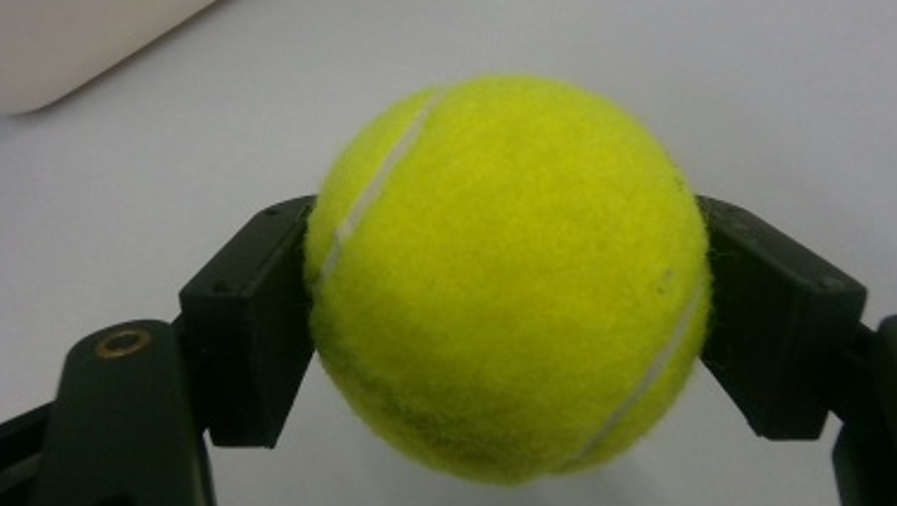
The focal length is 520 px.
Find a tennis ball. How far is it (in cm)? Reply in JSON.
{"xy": [506, 270], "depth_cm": 7.1}
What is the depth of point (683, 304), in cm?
7.6
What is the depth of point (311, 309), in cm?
8.6
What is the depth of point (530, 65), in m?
0.23
